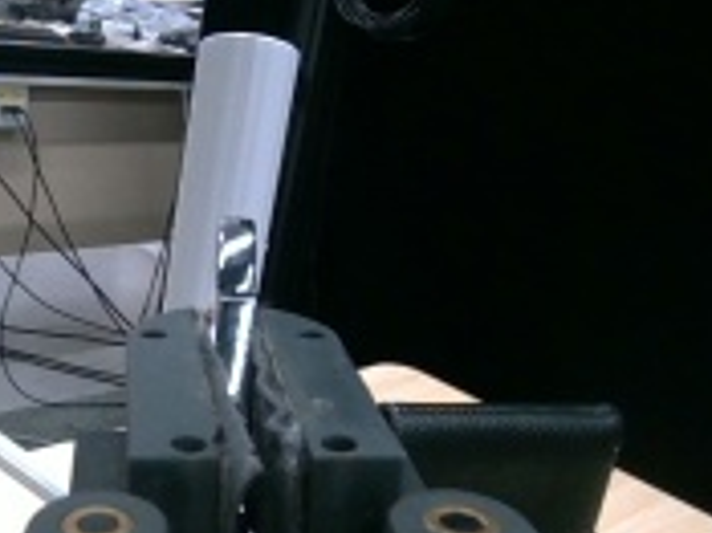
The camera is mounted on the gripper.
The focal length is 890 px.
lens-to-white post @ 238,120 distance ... 184 mm.
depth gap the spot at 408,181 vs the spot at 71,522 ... 1410 mm.
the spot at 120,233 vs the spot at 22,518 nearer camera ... The spot at 22,518.
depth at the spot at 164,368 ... 97 mm.
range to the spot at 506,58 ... 1353 mm.
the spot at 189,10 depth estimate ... 2055 mm.
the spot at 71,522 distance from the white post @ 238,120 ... 127 mm.
